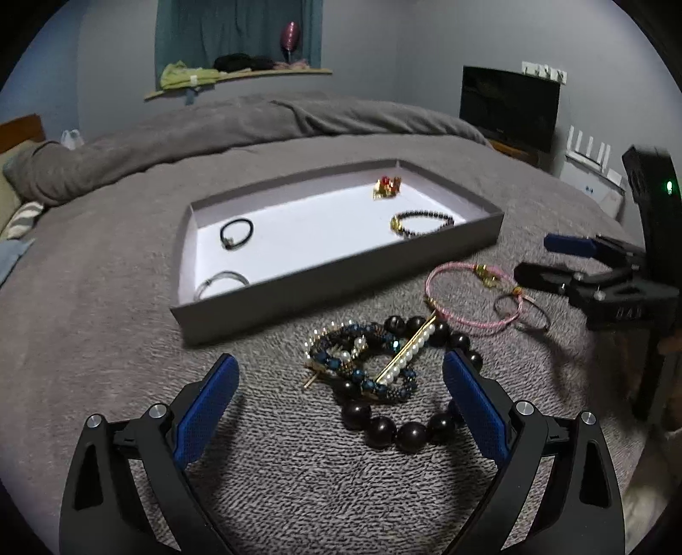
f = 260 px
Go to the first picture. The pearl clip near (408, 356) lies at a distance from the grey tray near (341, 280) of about six centimetres.
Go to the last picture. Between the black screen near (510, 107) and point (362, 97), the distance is one hundred fifty centimetres.
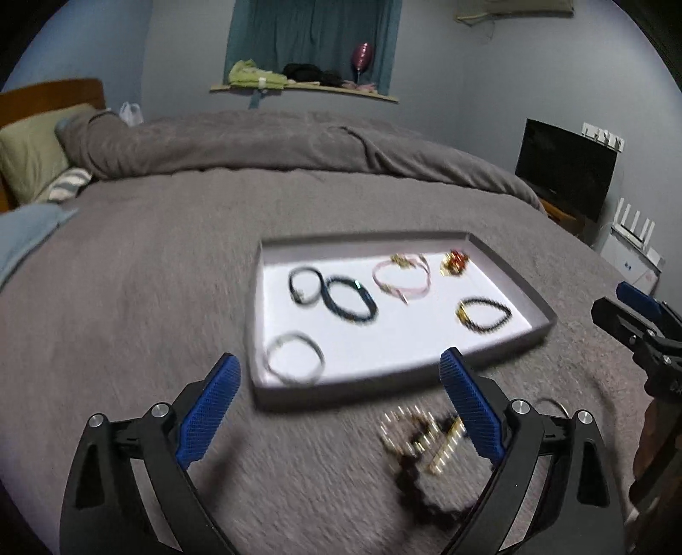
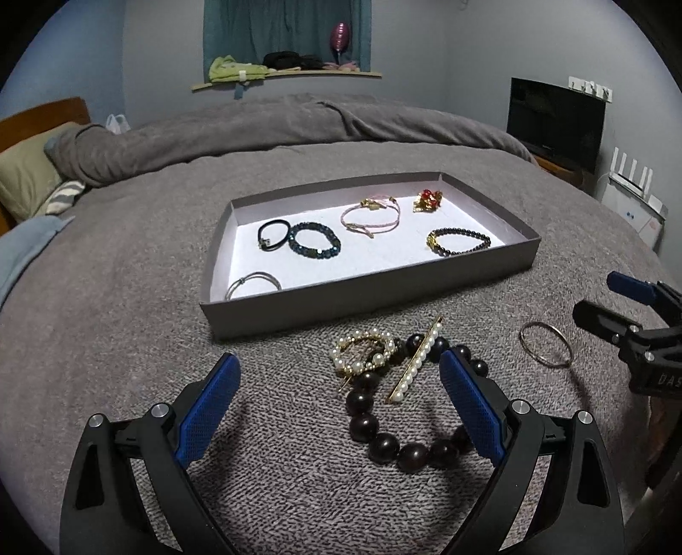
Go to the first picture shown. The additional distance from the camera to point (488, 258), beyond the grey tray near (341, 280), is four centimetres.
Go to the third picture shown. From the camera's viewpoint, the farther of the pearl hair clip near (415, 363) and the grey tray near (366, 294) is the grey tray.
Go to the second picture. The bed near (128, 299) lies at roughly twenty-two centimetres from the camera.
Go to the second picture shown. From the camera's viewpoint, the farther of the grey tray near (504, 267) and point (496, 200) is point (496, 200).
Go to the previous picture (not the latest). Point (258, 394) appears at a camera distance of fifteen centimetres.
